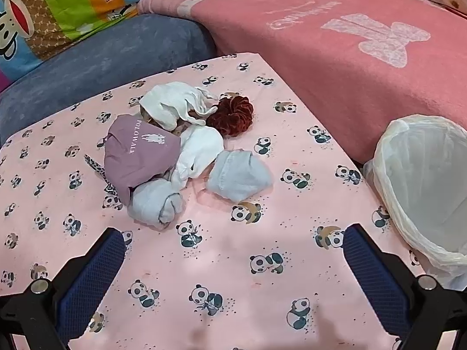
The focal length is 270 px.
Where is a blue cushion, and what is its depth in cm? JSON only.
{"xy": [140, 47], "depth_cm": 71.3}
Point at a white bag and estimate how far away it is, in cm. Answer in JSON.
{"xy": [444, 188], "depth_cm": 38.1}
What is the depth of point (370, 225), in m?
0.269
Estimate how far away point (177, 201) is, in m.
0.296
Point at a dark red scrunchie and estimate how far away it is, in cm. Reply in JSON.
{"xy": [231, 118], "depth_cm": 37.2}
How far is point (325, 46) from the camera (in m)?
0.479
